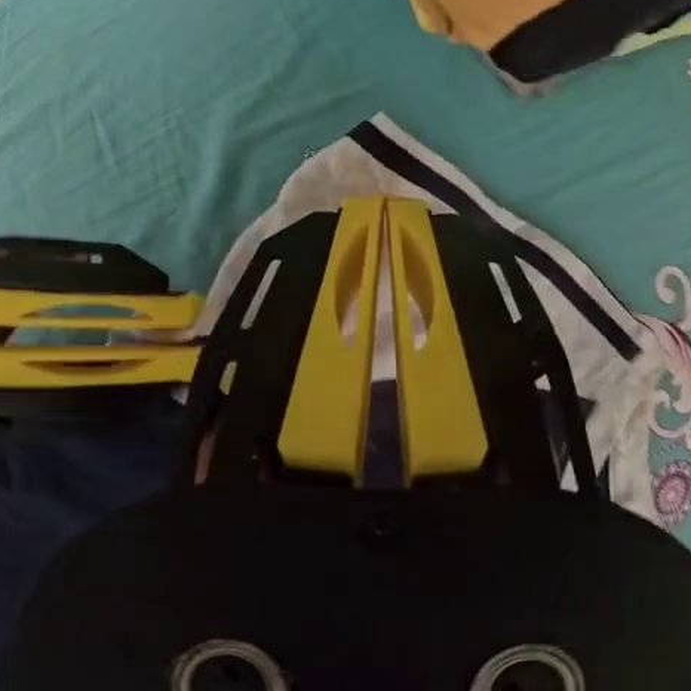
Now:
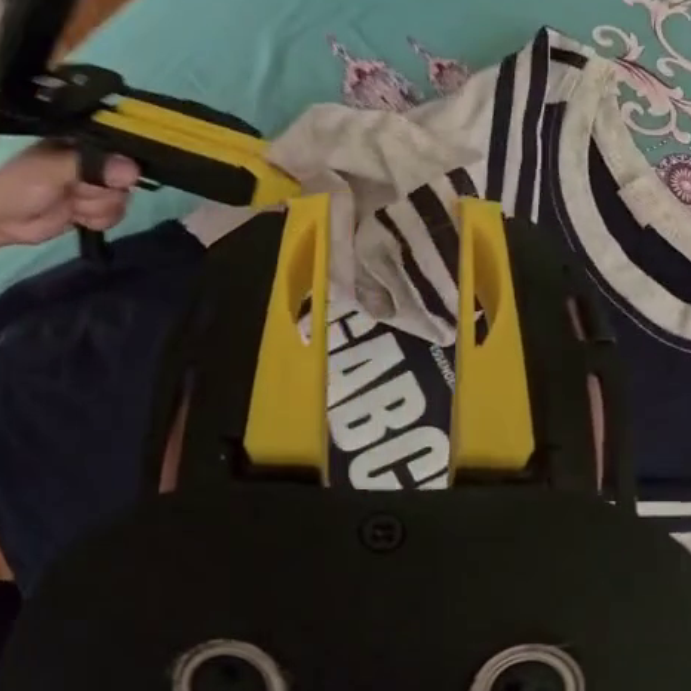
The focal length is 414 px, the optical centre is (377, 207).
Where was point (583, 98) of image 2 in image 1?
[619, 399]
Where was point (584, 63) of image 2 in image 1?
[637, 353]
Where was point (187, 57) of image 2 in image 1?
[105, 94]
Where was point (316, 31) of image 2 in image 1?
[297, 135]
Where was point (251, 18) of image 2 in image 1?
[206, 62]
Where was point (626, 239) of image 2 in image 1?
hidden
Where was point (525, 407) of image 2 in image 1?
on the gripper
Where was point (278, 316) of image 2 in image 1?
moved
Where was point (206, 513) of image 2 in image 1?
on the gripper
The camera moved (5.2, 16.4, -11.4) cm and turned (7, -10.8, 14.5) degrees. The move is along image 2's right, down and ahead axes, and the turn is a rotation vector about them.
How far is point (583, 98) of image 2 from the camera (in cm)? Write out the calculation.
Same point in image 1: (619, 399)
Lens distortion: too large to triangulate
Estimated depth ≈ 26.5 cm
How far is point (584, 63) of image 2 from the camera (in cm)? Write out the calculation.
Same point in image 1: (637, 353)
Lens distortion: too large to triangulate
Estimated depth ≈ 26.8 cm
